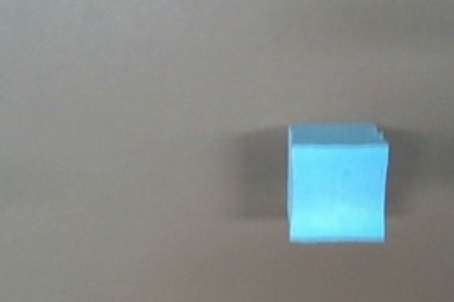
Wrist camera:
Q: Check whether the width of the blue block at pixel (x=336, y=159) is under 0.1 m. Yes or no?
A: Yes.
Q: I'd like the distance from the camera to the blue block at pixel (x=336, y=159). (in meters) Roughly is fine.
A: 0.37
